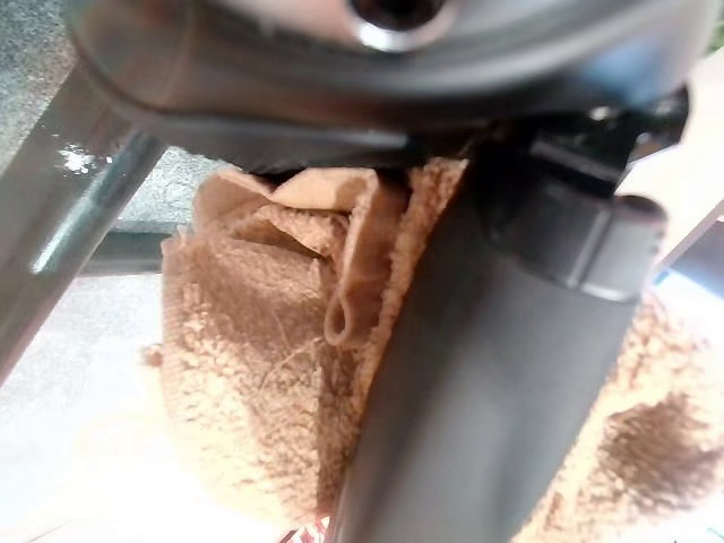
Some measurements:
Say the depth of point 464,268. Roughly is fine. Tell me briefly.
62 mm or so.

Work out how far point 330,376 is from the camera's viewpoint. Roughly is fine. Tell me briefly.
80 mm, roughly.

How far does point 456,450 lie from the point of view of this shot? Roughly is fine. Tell me briefly.
The depth is 67 mm.

If you stretched a string from point 330,376 straight to point 315,299, how long would it be? Roughly is fine. Tell me briefly.
I get 19 mm.

What is the distance between point 491,420 and point 464,268, measured point to point? Roughly is fine. Tell me briefly.
29 mm or so.

how far is it point 456,450 to point 269,474
Roughly is fine. Tell me briefly.
Roughly 44 mm in a straight line.

